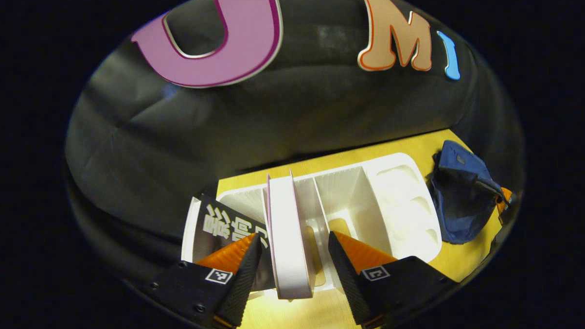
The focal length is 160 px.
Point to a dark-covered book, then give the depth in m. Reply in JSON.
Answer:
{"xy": [225, 225], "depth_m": 0.179}

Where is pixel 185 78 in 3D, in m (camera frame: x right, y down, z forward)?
(-0.180, -0.165, 0.175)

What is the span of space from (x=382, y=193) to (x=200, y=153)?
0.407 m

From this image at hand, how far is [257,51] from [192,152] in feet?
1.001

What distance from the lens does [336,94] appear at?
0.282 metres

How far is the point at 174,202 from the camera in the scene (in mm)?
334

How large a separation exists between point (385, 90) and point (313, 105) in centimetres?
18.9

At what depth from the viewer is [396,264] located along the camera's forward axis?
60 mm

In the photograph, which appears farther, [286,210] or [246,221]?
[246,221]

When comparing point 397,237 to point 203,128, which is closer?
point 397,237

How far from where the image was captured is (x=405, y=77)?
0.247 m

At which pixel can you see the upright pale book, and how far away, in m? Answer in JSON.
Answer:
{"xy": [286, 232], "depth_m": 0.123}

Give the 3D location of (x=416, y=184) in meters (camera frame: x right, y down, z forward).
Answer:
(0.208, 0.037, 0.197)

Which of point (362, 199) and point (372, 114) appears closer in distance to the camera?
point (362, 199)

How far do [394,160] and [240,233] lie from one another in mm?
278

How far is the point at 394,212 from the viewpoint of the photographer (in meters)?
0.189

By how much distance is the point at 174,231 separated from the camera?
0.343 metres

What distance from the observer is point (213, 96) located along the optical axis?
9.19 inches

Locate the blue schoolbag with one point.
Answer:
(461, 198)

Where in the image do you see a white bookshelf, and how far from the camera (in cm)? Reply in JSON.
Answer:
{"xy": [400, 183], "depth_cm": 21.0}

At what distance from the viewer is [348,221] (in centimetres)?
32.9
